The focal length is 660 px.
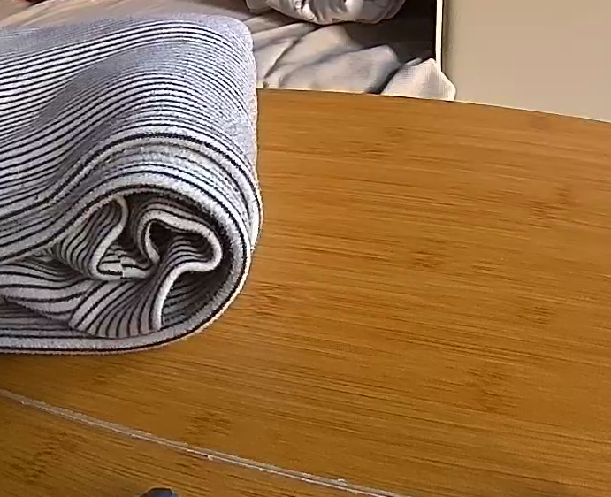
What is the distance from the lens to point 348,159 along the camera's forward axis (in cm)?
30.8

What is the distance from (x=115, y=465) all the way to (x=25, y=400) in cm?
4.6

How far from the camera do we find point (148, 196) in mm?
183

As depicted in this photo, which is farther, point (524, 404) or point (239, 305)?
point (239, 305)

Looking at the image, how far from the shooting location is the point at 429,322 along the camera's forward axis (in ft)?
0.67

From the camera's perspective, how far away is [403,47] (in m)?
0.69

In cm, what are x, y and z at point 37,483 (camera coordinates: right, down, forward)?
(-7.6, 6.2, 16.3)

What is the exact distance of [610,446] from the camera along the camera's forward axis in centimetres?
15.5

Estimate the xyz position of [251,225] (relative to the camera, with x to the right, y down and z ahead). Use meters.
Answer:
(-0.016, -0.007, 0.190)

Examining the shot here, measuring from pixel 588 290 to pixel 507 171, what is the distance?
9.2cm

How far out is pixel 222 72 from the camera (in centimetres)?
23.4

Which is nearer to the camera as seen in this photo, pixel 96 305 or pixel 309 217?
pixel 96 305

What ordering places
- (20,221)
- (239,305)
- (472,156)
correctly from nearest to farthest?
1. (20,221)
2. (239,305)
3. (472,156)

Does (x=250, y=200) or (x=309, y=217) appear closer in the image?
(x=250, y=200)

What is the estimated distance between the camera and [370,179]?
28.9 cm

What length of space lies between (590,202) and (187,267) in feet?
0.57

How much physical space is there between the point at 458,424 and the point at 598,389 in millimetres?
44

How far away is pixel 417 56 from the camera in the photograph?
67.7cm

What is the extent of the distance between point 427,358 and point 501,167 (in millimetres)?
134

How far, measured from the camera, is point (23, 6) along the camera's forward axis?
52.17 inches

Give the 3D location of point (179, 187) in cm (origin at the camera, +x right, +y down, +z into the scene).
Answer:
(-3.4, -1.7, 17.8)

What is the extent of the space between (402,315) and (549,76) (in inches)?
18.94

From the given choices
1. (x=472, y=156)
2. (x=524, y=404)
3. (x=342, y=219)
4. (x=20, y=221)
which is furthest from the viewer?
(x=472, y=156)
